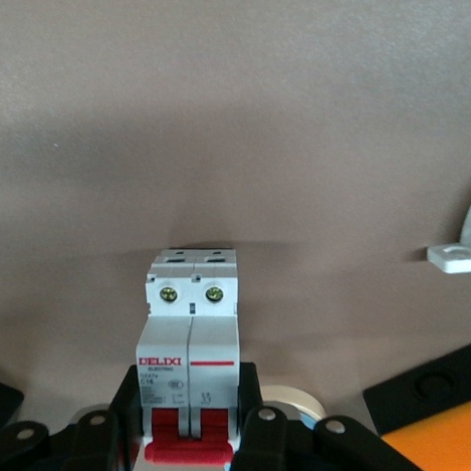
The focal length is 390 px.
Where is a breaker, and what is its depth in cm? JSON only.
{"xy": [189, 341], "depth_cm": 13.7}
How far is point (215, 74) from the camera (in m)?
0.163
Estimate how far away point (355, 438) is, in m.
0.103
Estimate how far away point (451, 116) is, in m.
0.163
